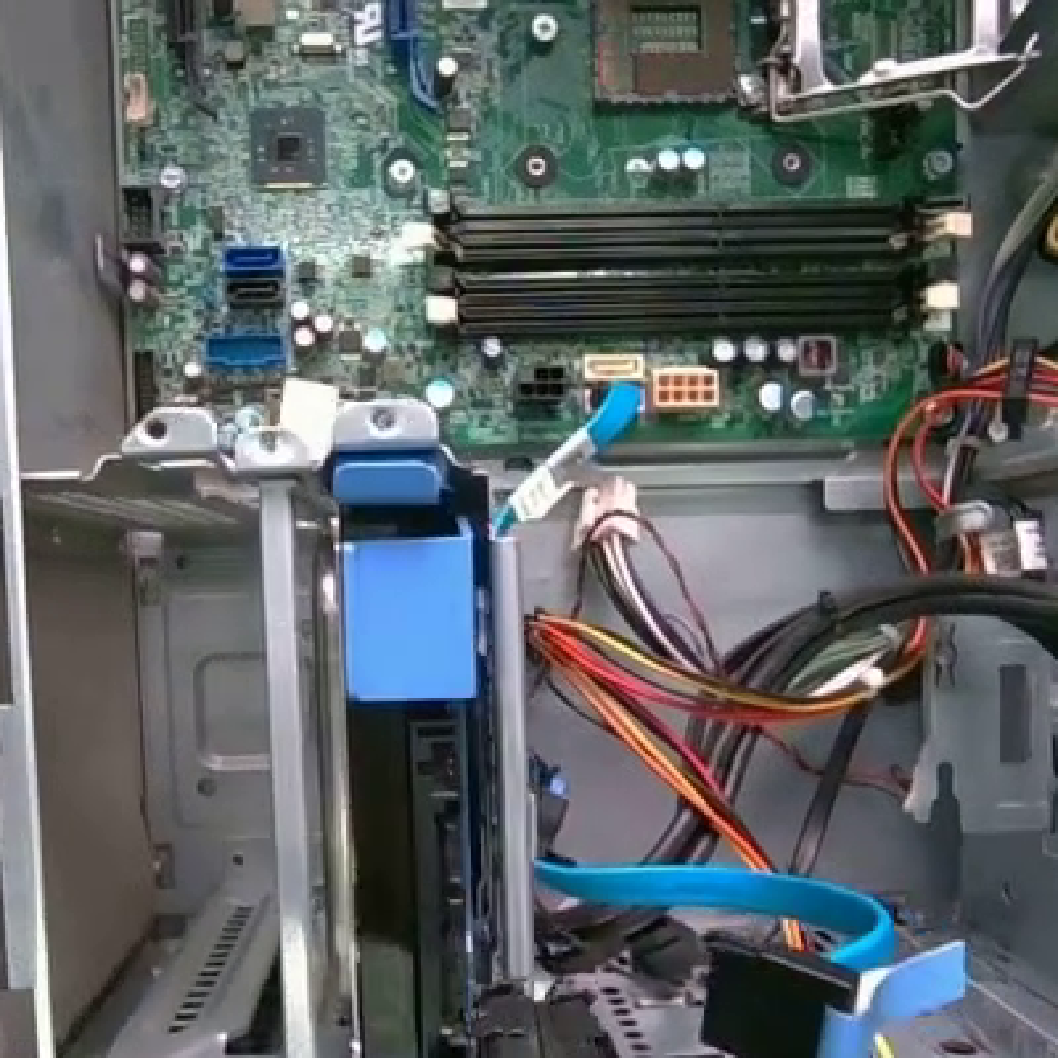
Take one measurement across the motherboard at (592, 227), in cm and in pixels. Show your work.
Real span ≈ 23.1 cm
Edges: (122, 227), (935, 227)
Span in the image = 935 − 122 = 813 px
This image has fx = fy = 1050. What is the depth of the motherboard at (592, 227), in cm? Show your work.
Depth = focal length × real span / span in the image = 1050 × 23.1 / 813 = 29.8 cm
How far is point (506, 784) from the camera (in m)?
0.183
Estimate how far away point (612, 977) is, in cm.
27.2
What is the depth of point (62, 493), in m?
0.189
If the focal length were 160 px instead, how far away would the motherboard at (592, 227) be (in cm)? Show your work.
Depth = focal length × real span / span in the image = 160 × 23.1 / 813 = 4.5 cm
